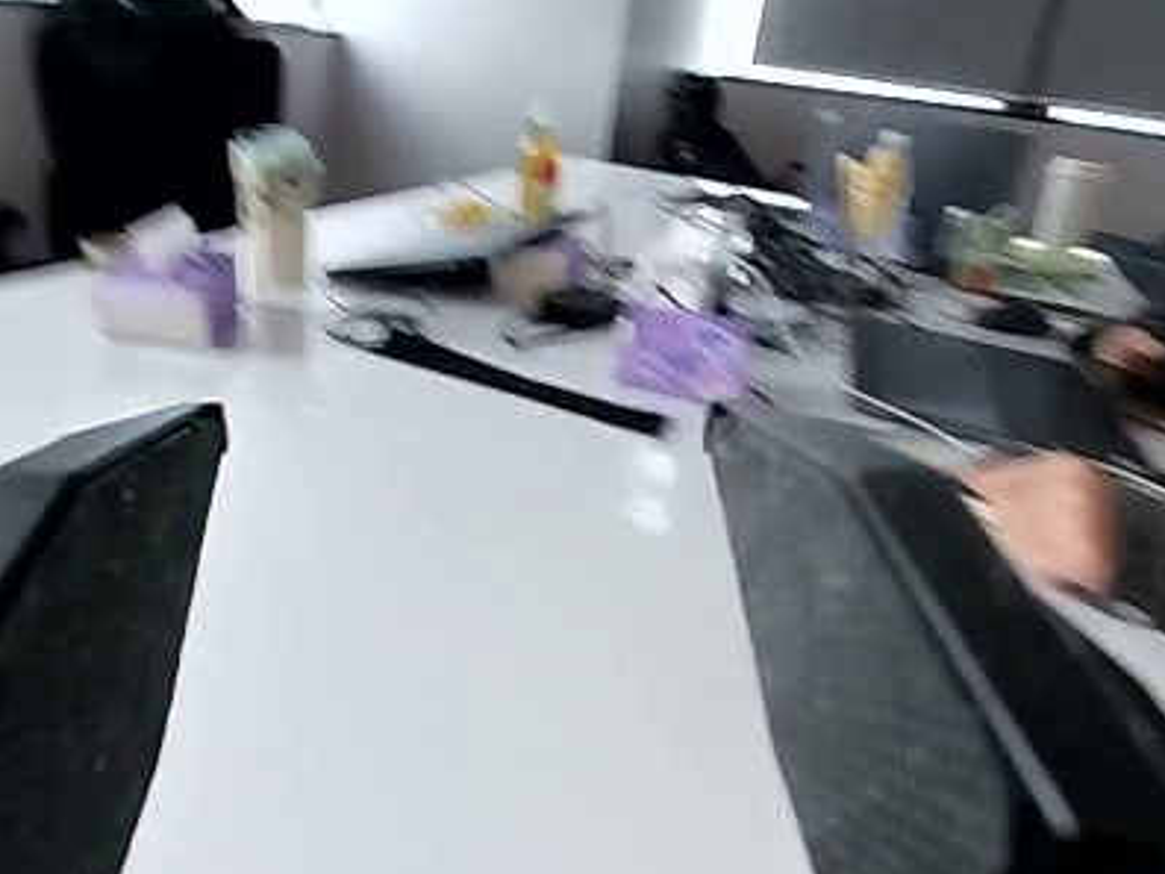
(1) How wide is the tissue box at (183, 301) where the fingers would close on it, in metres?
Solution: About 0.064 m.
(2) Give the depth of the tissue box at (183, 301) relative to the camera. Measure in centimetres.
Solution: About 73.6 cm.
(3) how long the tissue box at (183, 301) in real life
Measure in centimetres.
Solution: About 11.2 cm.
